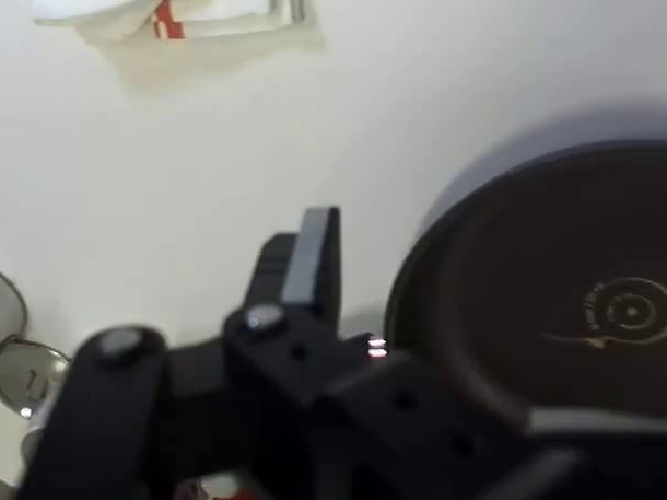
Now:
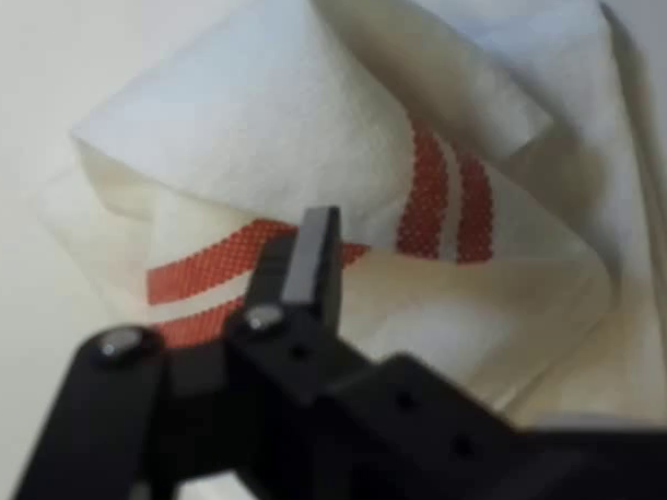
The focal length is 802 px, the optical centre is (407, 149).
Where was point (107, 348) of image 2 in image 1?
on the gripper
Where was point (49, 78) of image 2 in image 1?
out of view
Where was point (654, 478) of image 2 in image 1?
on the gripper
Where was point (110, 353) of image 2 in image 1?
on the gripper
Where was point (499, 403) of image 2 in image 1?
out of view
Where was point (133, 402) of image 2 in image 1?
on the gripper
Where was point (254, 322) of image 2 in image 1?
on the gripper
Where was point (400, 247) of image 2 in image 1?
out of view
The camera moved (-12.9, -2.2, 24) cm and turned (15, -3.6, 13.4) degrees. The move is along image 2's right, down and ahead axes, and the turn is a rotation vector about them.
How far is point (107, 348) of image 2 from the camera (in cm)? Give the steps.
Match in image 1: it moves with the camera, so can't triangulate
Depth by eye ≈ 10.5 cm
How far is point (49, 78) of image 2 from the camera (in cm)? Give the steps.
Match in image 1: out of view, so can't triangulate
Depth by eye ≈ 24.5 cm
